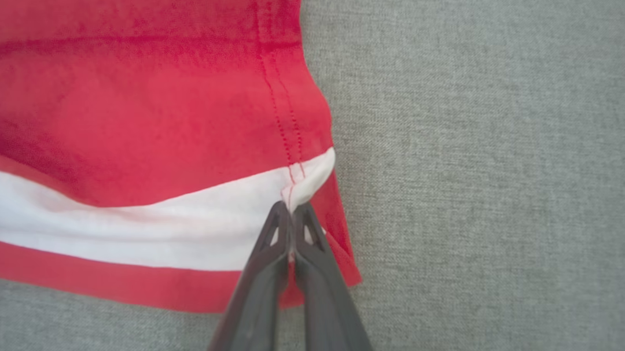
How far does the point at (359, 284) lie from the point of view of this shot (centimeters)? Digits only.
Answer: 10.5
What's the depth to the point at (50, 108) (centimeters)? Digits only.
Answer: 12.0
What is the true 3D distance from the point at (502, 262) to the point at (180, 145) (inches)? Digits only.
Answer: 5.4
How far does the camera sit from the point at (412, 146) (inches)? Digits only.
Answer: 4.8
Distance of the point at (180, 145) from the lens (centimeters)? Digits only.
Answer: 11.6
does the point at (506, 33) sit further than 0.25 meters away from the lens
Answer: No
